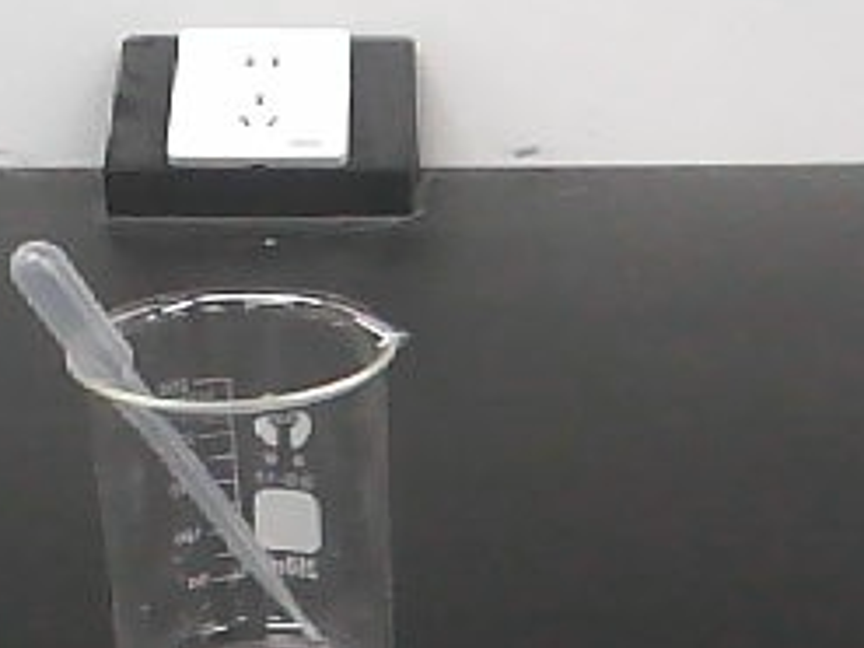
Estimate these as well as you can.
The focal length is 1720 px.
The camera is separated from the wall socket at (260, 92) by 0.852 metres.
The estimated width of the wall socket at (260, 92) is 0.085 metres.
